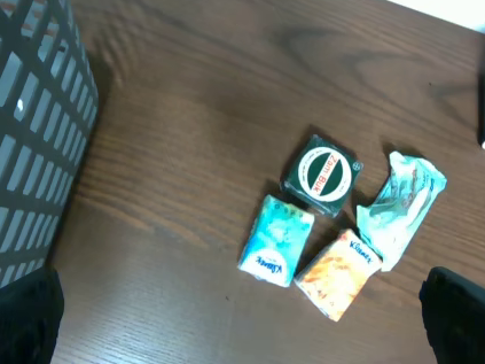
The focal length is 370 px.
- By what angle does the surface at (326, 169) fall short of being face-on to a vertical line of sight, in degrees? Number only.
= 1
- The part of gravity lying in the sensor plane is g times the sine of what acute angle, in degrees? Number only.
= 11
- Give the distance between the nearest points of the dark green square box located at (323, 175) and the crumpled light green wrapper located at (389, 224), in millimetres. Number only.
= 13
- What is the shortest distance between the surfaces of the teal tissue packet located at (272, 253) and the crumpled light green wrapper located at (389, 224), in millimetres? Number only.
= 47
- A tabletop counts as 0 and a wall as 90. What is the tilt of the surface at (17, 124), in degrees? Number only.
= 85
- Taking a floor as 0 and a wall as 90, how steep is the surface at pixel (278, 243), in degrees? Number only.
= 1
